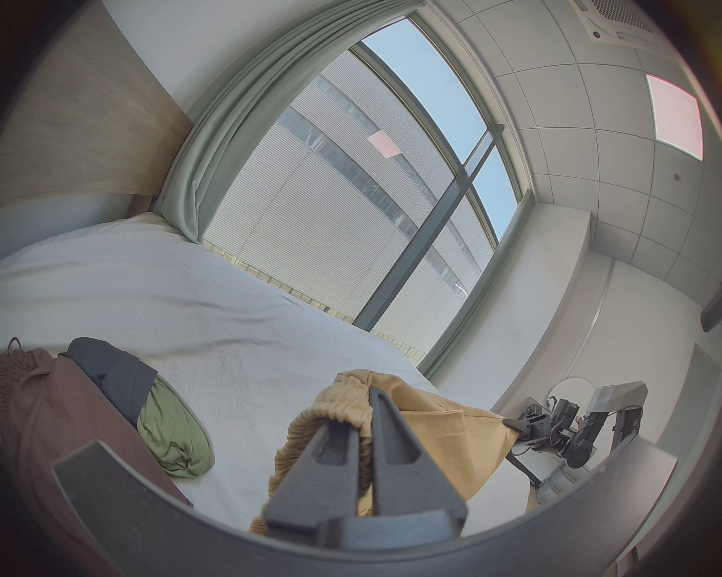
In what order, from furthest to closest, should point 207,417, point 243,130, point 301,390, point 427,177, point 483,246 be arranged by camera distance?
point 483,246 → point 427,177 → point 243,130 → point 301,390 → point 207,417

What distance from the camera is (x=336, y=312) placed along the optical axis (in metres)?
1.52

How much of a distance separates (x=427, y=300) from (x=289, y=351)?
1.49 m

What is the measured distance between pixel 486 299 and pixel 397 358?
1325 millimetres

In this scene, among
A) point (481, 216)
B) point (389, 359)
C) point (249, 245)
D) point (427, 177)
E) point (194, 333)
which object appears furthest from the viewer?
point (481, 216)

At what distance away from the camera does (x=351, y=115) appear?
1.00 m

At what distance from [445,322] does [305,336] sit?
5.742 ft

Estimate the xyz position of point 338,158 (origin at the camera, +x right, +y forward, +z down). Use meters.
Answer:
(-0.143, 1.091, -0.827)

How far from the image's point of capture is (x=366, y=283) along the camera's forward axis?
61.07 inches

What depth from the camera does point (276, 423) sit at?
327 mm

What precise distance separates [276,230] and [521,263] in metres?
2.41

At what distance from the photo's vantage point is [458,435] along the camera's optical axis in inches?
5.00

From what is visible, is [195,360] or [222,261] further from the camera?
[222,261]

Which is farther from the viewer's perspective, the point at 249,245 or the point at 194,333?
the point at 249,245

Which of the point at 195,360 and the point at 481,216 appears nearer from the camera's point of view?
the point at 195,360

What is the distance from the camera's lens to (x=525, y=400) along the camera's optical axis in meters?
1.59

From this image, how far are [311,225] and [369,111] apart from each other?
89.9 centimetres

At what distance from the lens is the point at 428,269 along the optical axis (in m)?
1.68

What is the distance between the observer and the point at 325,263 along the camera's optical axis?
1.33 meters

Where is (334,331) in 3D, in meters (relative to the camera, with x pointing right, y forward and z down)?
(-0.145, 1.072, 0.240)

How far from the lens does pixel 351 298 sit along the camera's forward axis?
153.9 centimetres

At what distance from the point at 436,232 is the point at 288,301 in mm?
1225

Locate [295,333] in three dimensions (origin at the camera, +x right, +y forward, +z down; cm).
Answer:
(-26.2, 75.1, 18.0)
